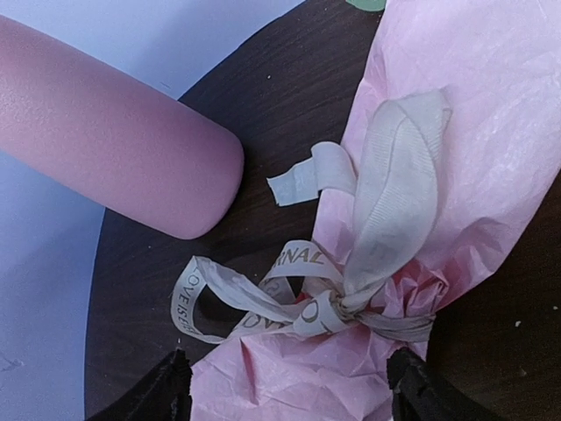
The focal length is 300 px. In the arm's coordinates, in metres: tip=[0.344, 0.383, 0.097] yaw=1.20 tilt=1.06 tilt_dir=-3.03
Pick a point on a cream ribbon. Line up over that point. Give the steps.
Cream ribbon: at (351, 299)
Where the gripper would land: (383, 355)
Gap right in the image ≈ 0.006 m, ignoring height (the point only appears left of the landing spot because of the viewpoint)
Gap up in the image ≈ 0.028 m
Image right, in the arm's axes = (cos(yaw), sin(yaw)) = (cos(1.20), sin(1.20)) = (0.362, 0.932)
Image up, in the arm's axes = (-sin(yaw), cos(yaw)) = (-0.932, 0.362)
Move = gap right × image right + gap up × image up = 0.006 × (0.362, 0.932) + 0.028 × (-0.932, 0.362) = (-0.024, 0.016) m
New position = tip + move = (0.344, 0.383) + (-0.024, 0.016) = (0.320, 0.399) m
Length of the move = √((-0.024)² + 0.016²) = 0.029 m
Lined up before the move (within 0.02 m)? 0.029 ≥ 0.02, so no
